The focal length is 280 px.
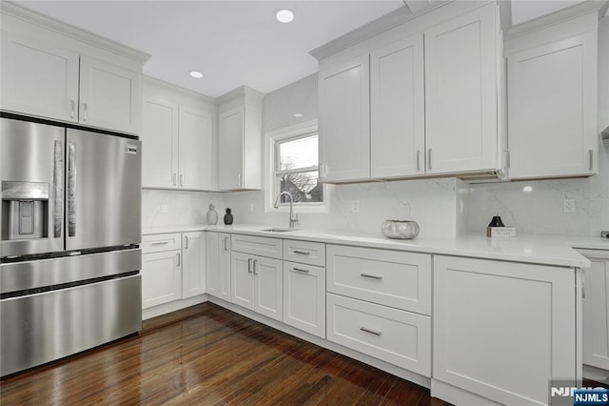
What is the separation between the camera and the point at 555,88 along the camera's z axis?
204 centimetres

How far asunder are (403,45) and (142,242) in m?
2.89

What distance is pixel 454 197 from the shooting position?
2162 millimetres

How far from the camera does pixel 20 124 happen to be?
1927 millimetres

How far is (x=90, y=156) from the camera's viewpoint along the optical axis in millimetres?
2238

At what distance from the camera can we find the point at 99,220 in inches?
89.6

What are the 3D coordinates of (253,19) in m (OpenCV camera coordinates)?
(-0.40, -1.44, 2.17)

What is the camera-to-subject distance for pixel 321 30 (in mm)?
2281

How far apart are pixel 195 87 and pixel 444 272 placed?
3308mm

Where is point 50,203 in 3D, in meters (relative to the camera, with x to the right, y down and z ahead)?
(-1.86, 0.00, 2.03)

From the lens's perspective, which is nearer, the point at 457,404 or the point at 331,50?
the point at 457,404

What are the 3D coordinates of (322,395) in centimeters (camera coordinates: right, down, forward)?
(11, 117, 168)

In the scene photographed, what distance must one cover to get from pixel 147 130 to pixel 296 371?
9.46 feet

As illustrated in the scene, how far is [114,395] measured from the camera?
5.52ft

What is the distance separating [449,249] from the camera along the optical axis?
5.24 feet

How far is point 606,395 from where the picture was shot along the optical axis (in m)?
1.42

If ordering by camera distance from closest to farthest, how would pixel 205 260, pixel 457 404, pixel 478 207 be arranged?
pixel 457 404 → pixel 478 207 → pixel 205 260

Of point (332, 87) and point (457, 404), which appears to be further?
point (332, 87)

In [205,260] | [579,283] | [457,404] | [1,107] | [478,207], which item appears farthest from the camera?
[205,260]

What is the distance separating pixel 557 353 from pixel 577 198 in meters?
1.44

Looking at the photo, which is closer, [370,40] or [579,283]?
[579,283]

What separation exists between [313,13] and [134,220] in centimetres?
230

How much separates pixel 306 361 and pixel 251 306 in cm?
88
